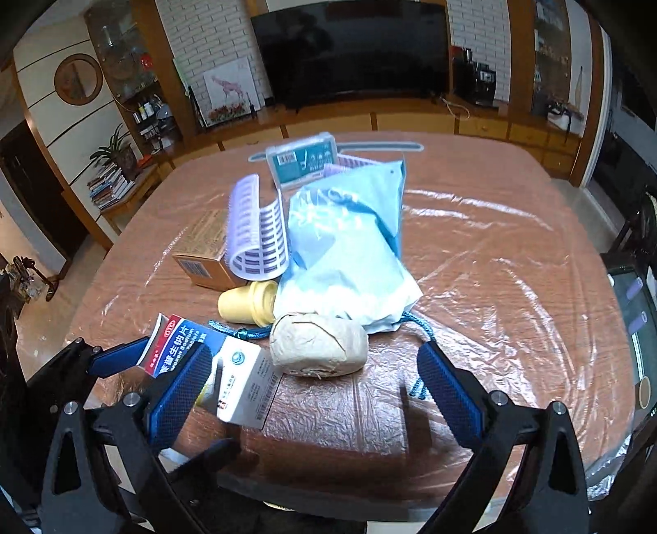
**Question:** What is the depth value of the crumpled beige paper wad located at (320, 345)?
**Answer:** 0.116 m

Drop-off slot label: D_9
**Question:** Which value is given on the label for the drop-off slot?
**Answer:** D_9

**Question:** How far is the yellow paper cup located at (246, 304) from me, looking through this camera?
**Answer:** 0.165 m

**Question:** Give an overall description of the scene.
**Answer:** Two gripper arms with blue pads reach toward a table covered in shiny brown plastic, where boxes, a light blue bag, a yellow cup and other items are piled together. Behind the table are a large dark television, a long wooden cabinet and white brick wall panels.

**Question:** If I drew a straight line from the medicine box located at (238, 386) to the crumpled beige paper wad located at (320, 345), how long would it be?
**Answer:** 0.048 m

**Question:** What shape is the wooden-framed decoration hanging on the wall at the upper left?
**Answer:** Round

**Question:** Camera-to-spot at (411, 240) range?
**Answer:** 0.208 m

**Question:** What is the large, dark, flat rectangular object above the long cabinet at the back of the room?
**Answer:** It is a television.

